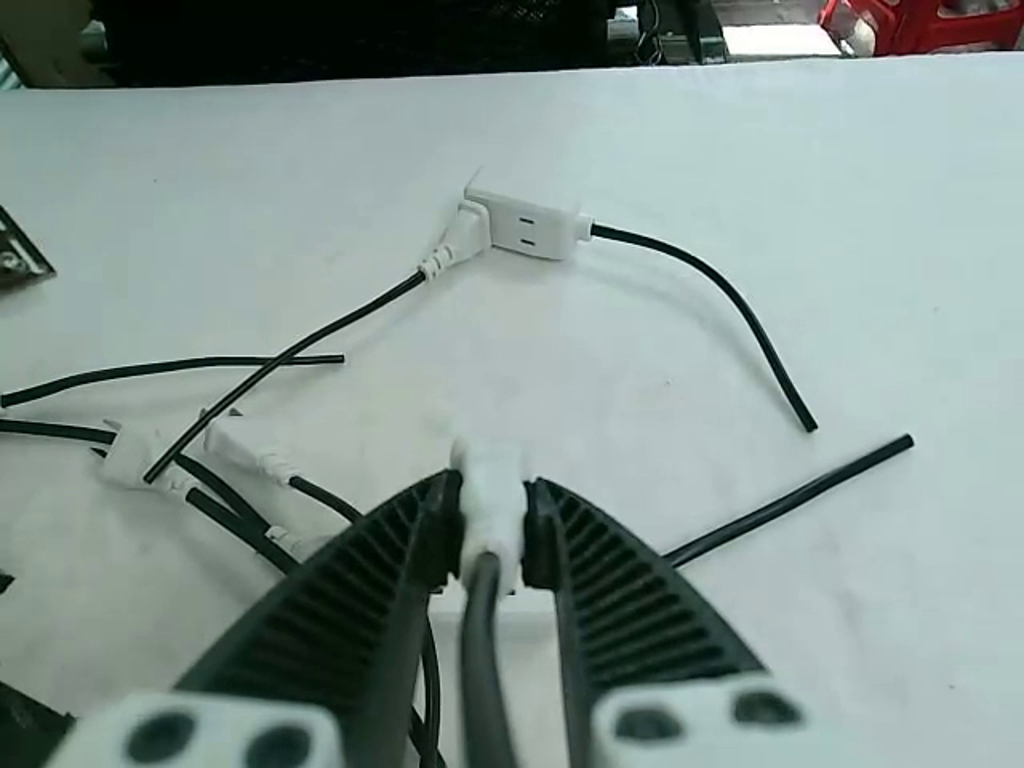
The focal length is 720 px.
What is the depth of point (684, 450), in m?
0.260
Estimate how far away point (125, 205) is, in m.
0.344
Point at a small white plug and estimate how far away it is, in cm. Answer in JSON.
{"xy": [492, 496], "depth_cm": 13.1}
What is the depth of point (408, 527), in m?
0.117
